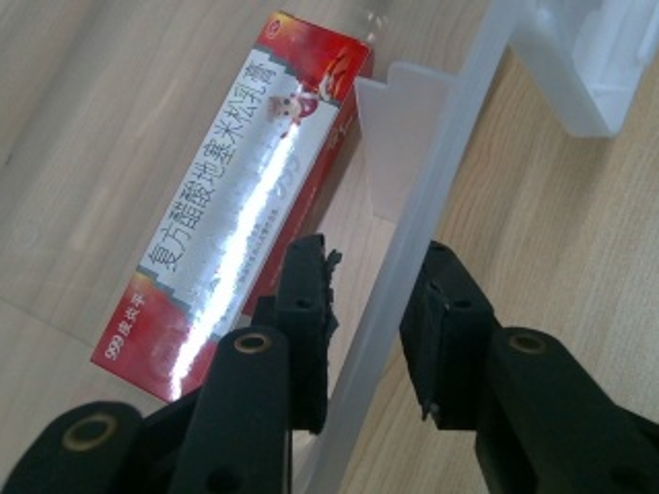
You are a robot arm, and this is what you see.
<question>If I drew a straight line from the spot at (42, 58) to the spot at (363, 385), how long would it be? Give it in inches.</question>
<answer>9 in</answer>
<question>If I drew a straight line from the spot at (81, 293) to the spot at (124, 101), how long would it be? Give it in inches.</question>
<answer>3 in</answer>
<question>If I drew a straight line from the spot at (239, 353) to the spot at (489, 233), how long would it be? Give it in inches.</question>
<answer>5 in</answer>
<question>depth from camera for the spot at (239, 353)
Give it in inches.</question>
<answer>3 in</answer>
